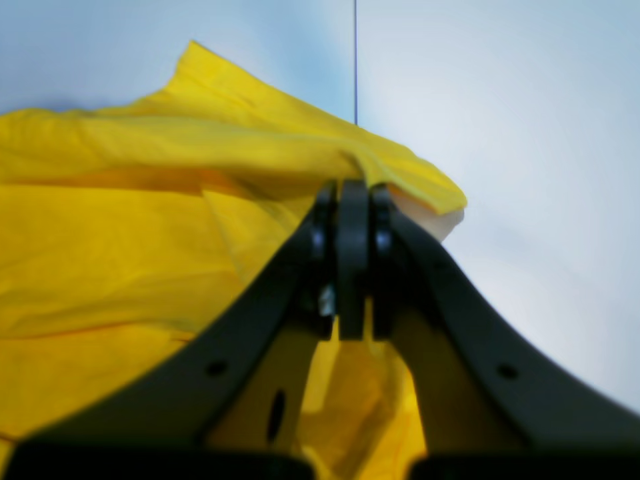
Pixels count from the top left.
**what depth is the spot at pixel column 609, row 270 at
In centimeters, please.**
Roughly 17.7 cm.

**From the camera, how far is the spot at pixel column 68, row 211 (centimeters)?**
21.3 cm from the camera.

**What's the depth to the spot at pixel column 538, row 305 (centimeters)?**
The depth is 18.7 cm.

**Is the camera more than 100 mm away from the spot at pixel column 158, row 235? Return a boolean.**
True

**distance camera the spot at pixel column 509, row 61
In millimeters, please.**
It's 193 mm away.

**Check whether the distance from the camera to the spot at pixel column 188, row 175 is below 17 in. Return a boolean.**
True

